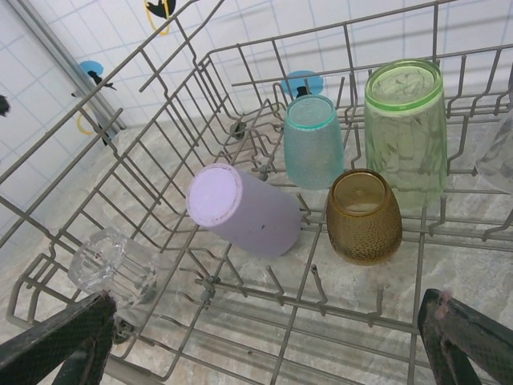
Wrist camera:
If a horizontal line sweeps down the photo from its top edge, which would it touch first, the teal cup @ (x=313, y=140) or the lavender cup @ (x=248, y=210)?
the teal cup
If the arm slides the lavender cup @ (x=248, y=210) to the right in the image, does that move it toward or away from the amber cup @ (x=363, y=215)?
toward
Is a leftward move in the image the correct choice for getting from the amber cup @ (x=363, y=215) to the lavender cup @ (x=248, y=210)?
yes
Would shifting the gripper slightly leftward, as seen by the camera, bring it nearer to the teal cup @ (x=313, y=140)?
no
